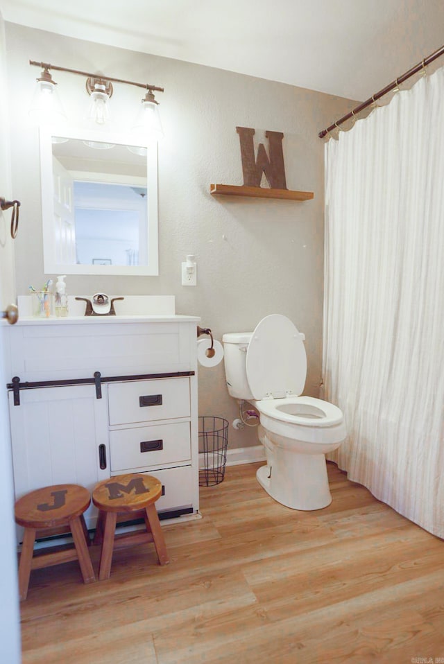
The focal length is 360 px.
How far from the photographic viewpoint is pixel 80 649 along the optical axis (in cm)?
110

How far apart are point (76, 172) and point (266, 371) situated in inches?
58.3

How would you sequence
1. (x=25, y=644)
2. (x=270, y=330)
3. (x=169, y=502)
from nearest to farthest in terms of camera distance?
(x=25, y=644) < (x=169, y=502) < (x=270, y=330)

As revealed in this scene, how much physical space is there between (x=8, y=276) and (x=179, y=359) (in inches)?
34.4

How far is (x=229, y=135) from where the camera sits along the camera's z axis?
2148 millimetres

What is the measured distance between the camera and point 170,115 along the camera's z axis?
2012 millimetres

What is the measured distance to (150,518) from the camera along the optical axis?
1.43 metres

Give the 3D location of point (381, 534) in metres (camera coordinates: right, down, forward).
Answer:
(0.73, 0.93, 1.63)

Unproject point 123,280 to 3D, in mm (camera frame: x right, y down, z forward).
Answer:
(-551, -290, 2002)

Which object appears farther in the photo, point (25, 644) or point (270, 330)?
point (270, 330)

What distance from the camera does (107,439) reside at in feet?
5.18

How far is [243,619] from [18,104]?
2.40 meters

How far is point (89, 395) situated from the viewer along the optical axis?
1.55 meters

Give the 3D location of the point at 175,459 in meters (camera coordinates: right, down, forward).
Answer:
(-0.22, 0.60, 1.69)

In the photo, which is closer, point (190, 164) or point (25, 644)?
point (25, 644)

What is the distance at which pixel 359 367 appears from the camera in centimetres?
203

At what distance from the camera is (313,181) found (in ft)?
7.76

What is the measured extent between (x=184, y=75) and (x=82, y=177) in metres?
0.83

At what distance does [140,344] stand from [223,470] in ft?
3.50

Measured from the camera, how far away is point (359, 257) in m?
2.02

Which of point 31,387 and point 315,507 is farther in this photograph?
point 315,507

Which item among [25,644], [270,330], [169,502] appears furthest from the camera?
[270,330]

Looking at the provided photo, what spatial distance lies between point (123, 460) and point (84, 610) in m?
0.54
